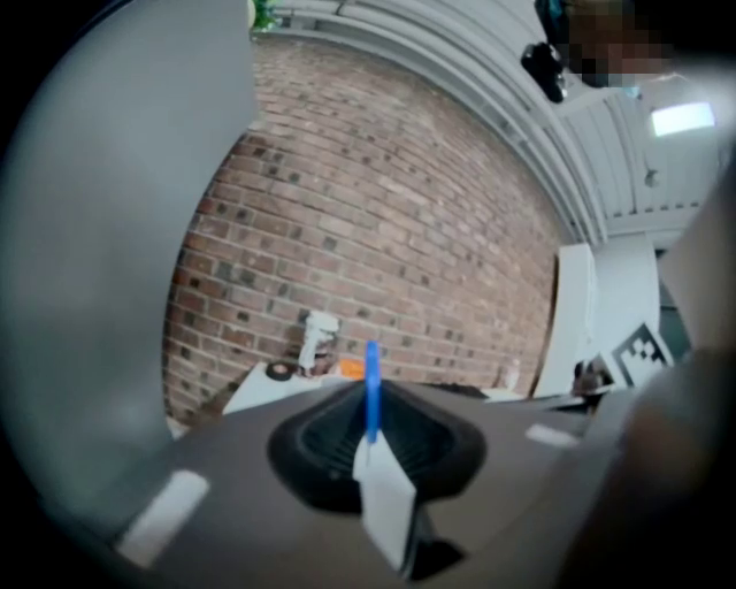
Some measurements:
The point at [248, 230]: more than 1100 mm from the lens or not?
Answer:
nope
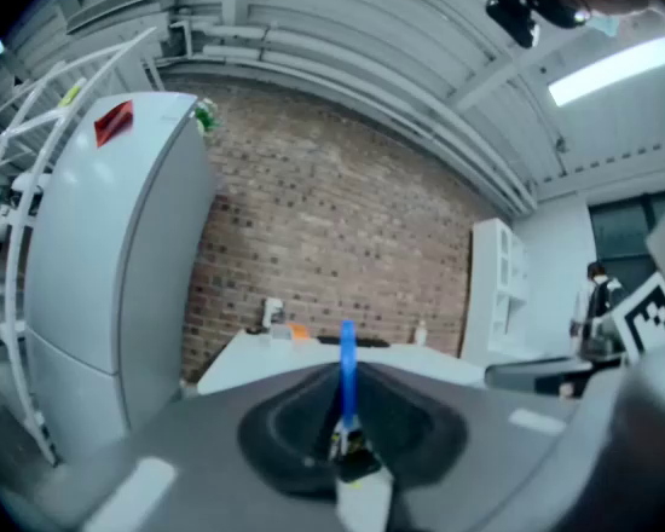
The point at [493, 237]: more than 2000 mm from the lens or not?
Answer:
nope
